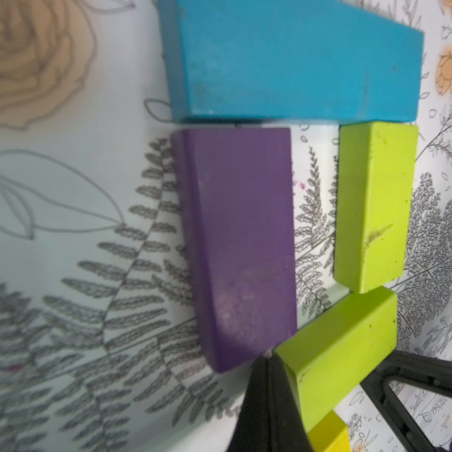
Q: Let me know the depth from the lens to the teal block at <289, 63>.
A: 6.3 cm.
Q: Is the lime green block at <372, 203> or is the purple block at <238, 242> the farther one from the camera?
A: The lime green block.
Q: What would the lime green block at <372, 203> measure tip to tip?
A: 5.9 cm.
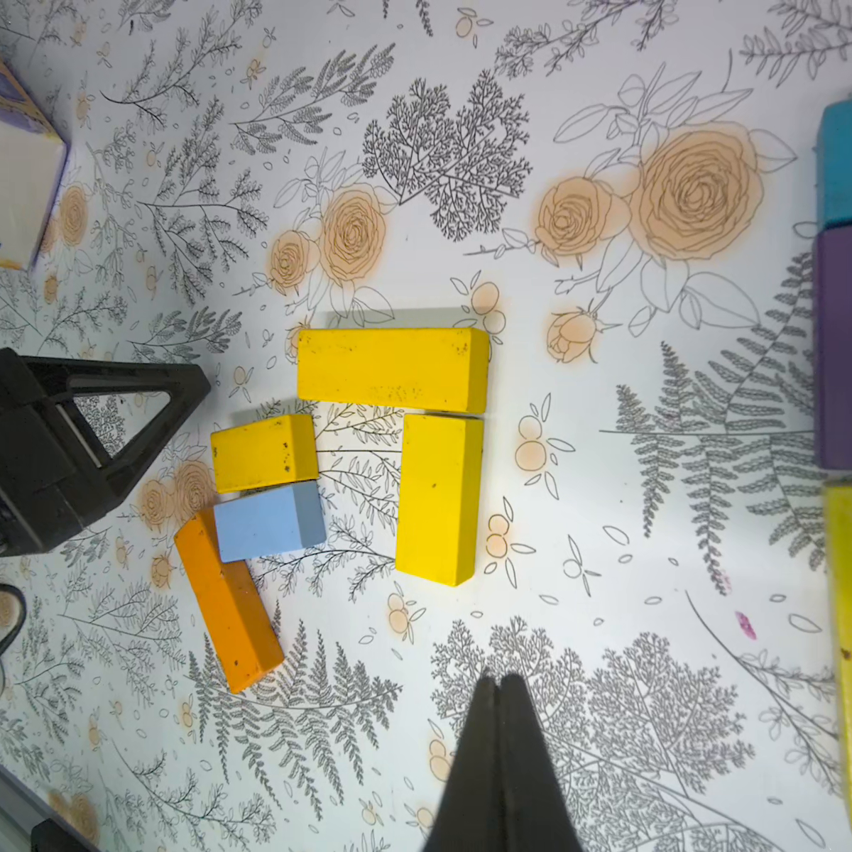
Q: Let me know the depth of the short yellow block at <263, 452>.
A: 22.9 cm.
